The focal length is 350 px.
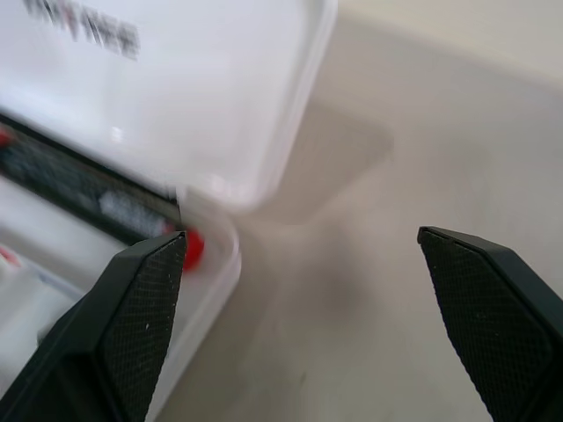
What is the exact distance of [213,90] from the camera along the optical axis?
12.0 cm

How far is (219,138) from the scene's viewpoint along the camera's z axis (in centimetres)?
12.8

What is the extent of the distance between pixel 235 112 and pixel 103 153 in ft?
0.208

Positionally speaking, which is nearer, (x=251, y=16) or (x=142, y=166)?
(x=251, y=16)

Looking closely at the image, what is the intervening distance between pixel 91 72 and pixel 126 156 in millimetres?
35

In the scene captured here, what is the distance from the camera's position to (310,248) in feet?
0.481

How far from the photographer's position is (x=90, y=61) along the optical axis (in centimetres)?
13.5

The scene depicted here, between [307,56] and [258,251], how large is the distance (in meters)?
0.077

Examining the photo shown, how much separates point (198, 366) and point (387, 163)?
0.126 m

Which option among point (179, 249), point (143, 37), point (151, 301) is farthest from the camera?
point (143, 37)

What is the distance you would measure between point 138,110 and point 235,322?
0.090 meters

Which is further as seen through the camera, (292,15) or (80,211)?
(80,211)

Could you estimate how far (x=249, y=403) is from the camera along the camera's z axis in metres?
0.113

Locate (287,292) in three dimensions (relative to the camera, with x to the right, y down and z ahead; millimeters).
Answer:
(4, 31, 135)

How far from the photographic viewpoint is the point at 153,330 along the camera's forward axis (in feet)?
0.243

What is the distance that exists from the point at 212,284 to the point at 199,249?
0.55 inches

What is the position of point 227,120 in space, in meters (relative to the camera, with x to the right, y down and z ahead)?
(-0.018, -0.033, 0.123)

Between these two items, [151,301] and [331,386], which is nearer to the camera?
[151,301]

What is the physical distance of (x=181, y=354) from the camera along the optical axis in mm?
113

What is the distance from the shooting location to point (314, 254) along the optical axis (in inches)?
5.71

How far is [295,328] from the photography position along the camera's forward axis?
12.8cm

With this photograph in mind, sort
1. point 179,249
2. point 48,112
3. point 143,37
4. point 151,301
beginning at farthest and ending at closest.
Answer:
1. point 48,112
2. point 143,37
3. point 179,249
4. point 151,301

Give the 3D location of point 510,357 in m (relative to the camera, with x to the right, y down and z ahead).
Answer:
(0.043, 0.027, 0.064)
